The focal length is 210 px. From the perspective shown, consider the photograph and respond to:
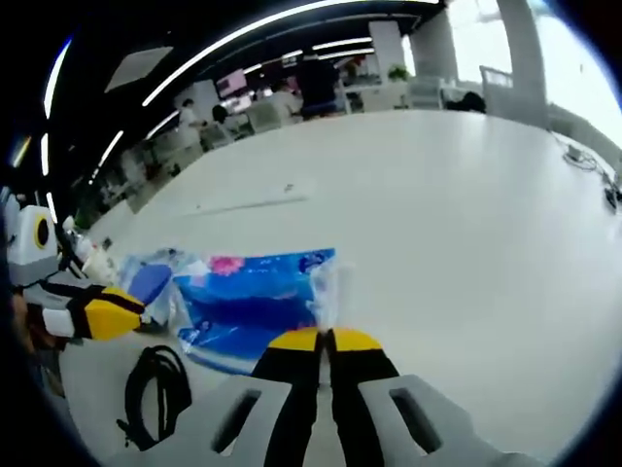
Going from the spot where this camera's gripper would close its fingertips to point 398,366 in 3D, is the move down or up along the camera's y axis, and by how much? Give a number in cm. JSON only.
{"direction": "down", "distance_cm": 2.3}

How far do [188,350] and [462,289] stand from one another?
225 millimetres

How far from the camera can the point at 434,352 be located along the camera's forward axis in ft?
0.33

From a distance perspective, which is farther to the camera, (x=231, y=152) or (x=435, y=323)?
(x=231, y=152)

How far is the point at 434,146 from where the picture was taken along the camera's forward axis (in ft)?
1.04

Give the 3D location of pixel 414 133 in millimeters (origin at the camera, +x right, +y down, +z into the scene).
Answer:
(209, -230, 385)

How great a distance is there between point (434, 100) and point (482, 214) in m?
2.92

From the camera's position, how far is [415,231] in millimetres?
180

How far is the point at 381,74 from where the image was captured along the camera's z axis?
3547 millimetres

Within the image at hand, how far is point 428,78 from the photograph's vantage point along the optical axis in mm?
1851

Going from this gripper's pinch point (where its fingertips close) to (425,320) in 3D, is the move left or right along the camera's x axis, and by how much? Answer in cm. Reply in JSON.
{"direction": "right", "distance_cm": 5.9}

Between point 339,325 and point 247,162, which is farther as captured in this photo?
point 247,162

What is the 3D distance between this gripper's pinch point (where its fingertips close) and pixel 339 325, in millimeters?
8

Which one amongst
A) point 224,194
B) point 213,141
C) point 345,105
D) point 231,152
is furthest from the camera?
point 213,141

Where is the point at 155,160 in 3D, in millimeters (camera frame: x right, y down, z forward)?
(-3940, -1845, 3511)

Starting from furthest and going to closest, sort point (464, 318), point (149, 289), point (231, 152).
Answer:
point (231, 152) → point (149, 289) → point (464, 318)

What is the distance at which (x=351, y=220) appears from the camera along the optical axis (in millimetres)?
213

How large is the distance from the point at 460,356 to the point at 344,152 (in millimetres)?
362

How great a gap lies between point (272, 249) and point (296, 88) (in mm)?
2693

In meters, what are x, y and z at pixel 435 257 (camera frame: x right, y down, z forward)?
(0.096, 0.017, 0.153)

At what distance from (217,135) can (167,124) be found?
2413 millimetres

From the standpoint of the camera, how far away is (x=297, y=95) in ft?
6.88

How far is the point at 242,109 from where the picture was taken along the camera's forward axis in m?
2.73

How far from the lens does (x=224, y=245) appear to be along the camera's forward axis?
0.23 m

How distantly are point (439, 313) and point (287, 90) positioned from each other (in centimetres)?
274.2

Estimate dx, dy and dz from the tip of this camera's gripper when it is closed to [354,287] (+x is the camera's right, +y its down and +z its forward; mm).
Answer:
(14, -17, 26)

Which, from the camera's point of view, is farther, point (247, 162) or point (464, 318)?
point (247, 162)
